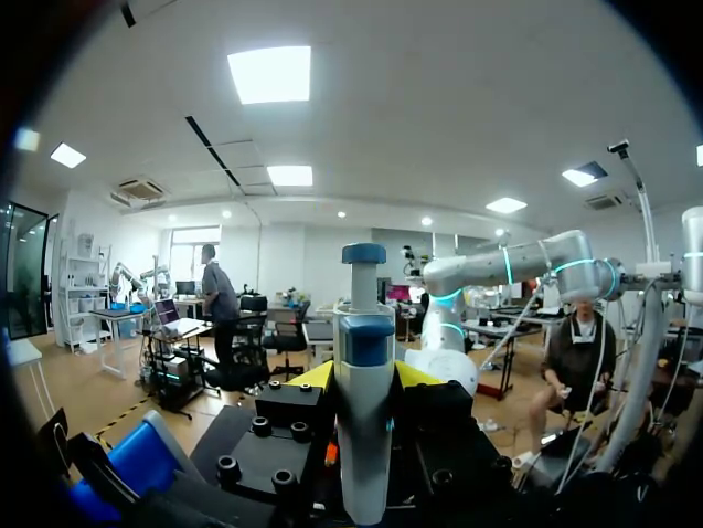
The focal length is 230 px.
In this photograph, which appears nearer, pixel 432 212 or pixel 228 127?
pixel 228 127

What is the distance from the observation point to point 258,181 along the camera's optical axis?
3.148 metres

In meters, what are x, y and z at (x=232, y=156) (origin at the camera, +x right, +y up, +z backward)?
(-1.428, 1.295, -2.328)

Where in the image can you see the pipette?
(365, 330)

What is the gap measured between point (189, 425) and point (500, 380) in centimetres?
333.7

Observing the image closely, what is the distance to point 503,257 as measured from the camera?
20.36 inches

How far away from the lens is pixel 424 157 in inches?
98.58

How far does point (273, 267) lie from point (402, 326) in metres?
3.126

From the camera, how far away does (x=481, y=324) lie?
2.250 m

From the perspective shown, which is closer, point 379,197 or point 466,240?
point 379,197

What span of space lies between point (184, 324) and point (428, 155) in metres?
3.141

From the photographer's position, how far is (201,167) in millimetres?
2417

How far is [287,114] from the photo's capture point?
5.732 ft

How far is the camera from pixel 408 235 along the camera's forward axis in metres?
5.774

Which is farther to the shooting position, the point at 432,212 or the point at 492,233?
the point at 492,233

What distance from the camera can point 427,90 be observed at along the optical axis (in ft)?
4.599

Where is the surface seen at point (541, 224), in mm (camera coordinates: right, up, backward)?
(4708, 1058, -4386)

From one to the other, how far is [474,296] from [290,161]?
3822 mm
